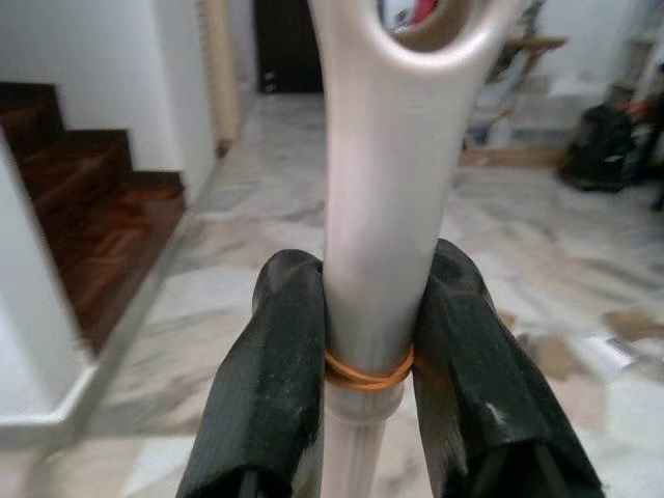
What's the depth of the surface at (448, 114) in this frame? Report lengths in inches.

It's about 2.5 in away.

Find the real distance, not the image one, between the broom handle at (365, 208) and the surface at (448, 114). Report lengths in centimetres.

Approximately 1.9 cm.

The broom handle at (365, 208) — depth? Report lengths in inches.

I'd estimate 2.7 in.

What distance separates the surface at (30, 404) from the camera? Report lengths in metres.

It's 0.888 m away.

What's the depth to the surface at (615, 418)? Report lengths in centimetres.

Depth: 100.8 cm.

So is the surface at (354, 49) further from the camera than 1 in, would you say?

Yes

